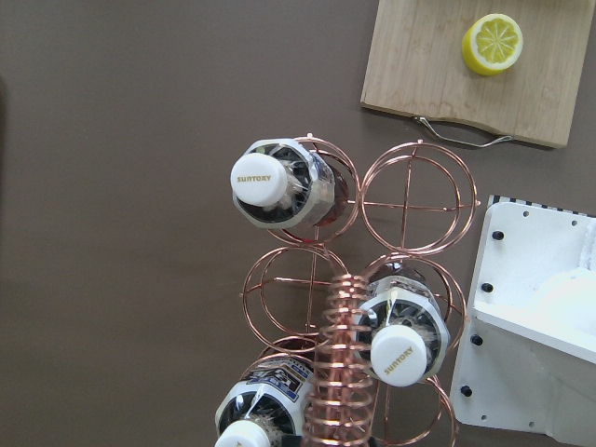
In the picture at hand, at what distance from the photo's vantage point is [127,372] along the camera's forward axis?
50.2cm

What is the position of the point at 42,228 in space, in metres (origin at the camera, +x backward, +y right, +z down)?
(-0.492, -0.291, 0.003)

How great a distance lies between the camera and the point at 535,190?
0.52m

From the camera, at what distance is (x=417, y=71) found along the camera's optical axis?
49.1 cm

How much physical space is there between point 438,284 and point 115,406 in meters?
0.41

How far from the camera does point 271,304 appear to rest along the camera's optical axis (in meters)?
0.51

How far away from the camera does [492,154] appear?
51.3 cm

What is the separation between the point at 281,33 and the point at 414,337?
37.7 centimetres

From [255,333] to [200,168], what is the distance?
0.651ft

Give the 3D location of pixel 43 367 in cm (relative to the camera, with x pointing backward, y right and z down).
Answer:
(-49.7, -29.4, 16.3)

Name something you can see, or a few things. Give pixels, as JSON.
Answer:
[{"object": "copper wire basket", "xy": [410, 199]}]

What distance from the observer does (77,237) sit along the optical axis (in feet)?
1.62

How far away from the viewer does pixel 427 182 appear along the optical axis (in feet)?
1.68

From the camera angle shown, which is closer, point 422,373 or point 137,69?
point 422,373

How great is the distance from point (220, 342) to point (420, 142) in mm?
326

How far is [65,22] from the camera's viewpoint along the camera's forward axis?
1.593ft

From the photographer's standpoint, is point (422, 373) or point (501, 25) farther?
point (501, 25)
